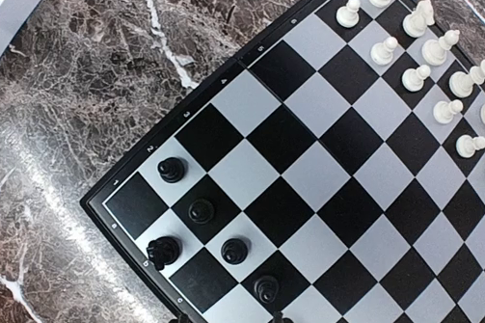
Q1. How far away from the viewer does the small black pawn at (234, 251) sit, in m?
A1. About 0.19m

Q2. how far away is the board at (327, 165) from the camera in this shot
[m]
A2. About 0.20m

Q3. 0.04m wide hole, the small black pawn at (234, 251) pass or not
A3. Yes

